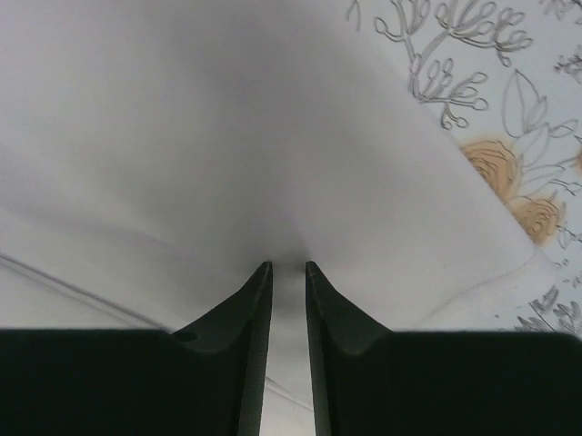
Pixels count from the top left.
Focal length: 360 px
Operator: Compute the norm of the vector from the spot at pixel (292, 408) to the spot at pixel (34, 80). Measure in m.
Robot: Roughly 0.200 metres
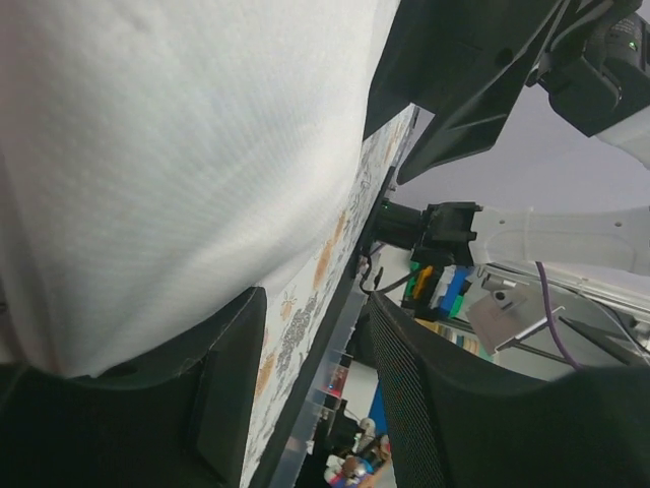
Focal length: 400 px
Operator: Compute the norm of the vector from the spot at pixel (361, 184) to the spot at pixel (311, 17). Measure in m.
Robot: Roughly 0.269 metres
